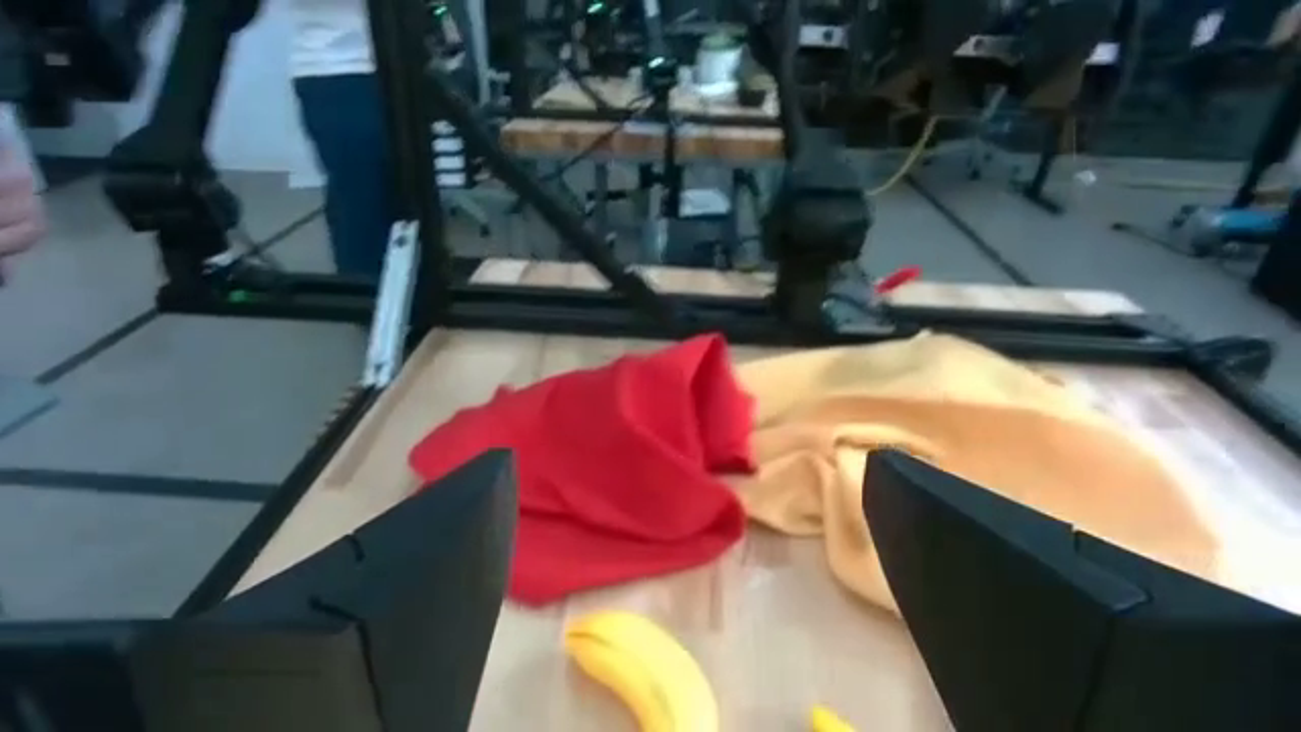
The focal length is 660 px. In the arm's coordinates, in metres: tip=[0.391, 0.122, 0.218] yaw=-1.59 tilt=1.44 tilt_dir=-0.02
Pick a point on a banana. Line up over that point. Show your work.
Banana: pixel (641, 667)
Spot straight below the gripper: below the picture
Error right in the picture ≈ -0.010 m
Error up in the picture ≈ 0.118 m
Picture right, in the arm's axes = (cos(yaw), sin(yaw)) = (cos(-1.59), sin(-1.59)) = (-0.019, -1.000)
Picture up, in the arm's axes = (-sin(yaw), cos(yaw)) = (1.000, -0.019)
Move = error right * picture right + error up * picture up = -0.010 * (-0.019, -1.000) + 0.118 * (1.000, -0.019) = (0.118, 0.008) m
Target = tip + move = (0.391, 0.122) + (0.118, 0.008) = (0.509, 0.130) m
Distance to move = sqrt(0.118^2 + 0.008^2) = 0.118 m
Already lined up (within 0.02 m)? 0.118 >= 0.02, so no
